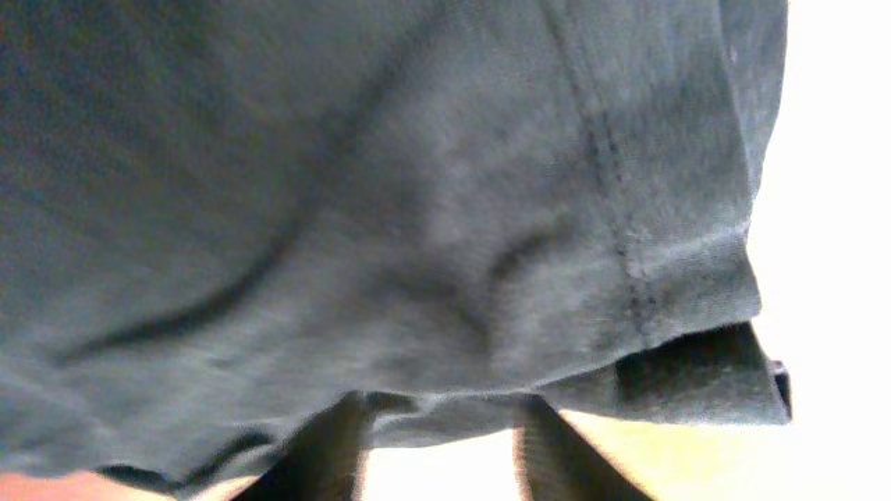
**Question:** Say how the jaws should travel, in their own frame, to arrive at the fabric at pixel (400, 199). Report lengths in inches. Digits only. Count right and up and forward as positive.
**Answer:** -0.4, 1.5, 1.1

